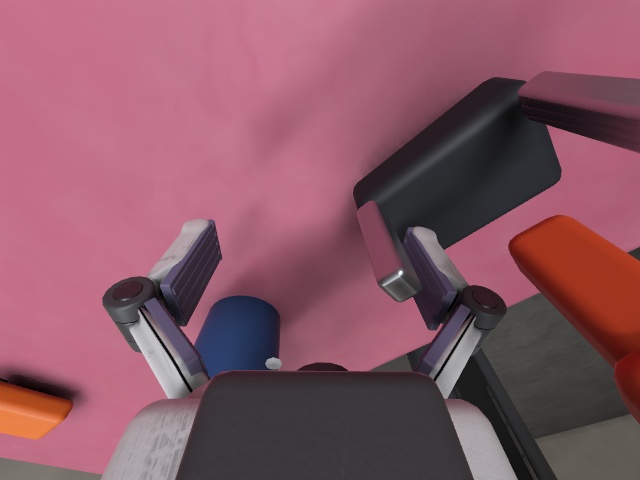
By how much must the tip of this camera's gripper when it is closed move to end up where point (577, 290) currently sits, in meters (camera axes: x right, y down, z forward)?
(0.058, 0.010, -0.082)

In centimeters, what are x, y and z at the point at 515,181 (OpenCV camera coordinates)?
(10.6, -3.2, 14.2)

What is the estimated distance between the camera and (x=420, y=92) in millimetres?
160

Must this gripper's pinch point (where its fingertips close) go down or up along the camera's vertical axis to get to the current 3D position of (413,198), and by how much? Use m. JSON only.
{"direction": "up", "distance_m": 0.024}

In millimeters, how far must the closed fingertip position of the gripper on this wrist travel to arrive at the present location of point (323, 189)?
71

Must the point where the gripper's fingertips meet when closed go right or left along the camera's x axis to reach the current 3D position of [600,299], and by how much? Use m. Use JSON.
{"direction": "right", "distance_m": 0.059}

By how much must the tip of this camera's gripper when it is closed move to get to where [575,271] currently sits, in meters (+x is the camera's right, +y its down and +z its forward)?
(0.059, 0.006, -0.080)

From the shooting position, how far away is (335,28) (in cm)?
14.1

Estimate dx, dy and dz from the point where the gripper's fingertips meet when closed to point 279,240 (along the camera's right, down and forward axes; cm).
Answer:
(-3.0, 0.0, 8.5)

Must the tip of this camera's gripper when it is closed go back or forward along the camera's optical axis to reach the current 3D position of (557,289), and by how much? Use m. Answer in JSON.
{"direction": "back", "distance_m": 0.079}

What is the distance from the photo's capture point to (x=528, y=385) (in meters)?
2.08

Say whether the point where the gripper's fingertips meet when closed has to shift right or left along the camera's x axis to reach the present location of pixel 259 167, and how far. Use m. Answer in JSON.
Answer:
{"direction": "left", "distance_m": 0.038}

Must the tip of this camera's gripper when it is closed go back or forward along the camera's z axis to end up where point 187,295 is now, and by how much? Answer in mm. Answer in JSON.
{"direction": "back", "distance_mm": 32}

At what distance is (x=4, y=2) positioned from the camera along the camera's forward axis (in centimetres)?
13.0

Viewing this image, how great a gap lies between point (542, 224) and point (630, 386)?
38 mm

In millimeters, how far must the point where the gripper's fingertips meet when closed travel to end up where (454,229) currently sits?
89

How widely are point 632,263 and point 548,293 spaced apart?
15mm

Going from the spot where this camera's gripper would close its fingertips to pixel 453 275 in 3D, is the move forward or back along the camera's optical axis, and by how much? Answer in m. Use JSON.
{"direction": "back", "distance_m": 0.034}

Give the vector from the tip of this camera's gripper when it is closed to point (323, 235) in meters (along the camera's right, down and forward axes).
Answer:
(0.007, -0.004, 0.084)

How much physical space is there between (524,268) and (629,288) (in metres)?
0.02
